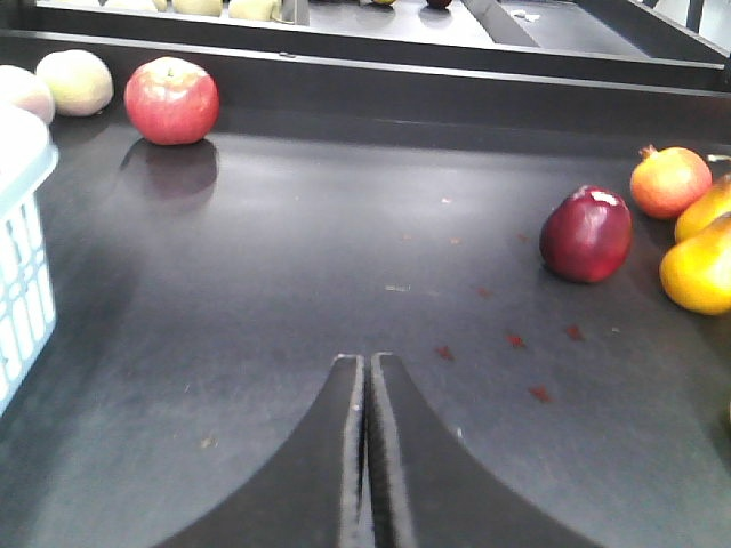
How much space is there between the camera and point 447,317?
482 millimetres

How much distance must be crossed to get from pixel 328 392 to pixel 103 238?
1.582ft

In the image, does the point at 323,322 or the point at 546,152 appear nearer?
the point at 323,322

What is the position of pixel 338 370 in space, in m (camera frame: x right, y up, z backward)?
(-0.005, -0.022, -0.106)

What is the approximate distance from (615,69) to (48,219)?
2.723ft

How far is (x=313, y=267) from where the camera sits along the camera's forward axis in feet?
1.701

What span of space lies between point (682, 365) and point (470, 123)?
1.514 feet

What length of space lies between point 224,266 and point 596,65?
27.75 inches

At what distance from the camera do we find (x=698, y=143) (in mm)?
850

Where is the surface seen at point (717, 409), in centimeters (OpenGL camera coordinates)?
(27.0, -11.7, -43.2)

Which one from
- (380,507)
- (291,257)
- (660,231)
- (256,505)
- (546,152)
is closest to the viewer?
(256,505)

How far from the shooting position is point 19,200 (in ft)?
1.005

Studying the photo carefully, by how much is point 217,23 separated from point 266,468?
0.850 m

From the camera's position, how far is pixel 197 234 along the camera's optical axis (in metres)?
0.538

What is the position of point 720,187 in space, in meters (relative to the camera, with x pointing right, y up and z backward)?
(0.345, 0.066, -0.550)

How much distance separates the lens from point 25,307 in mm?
362

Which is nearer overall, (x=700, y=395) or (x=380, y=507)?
(x=380, y=507)

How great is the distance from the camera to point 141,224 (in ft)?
1.776

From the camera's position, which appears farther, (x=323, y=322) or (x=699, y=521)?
(x=323, y=322)

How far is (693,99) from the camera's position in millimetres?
814

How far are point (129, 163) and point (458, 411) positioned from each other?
450mm

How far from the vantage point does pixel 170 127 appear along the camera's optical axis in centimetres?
63.3

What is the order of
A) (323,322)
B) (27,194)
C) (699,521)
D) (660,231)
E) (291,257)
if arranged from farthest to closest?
(660,231), (291,257), (323,322), (699,521), (27,194)
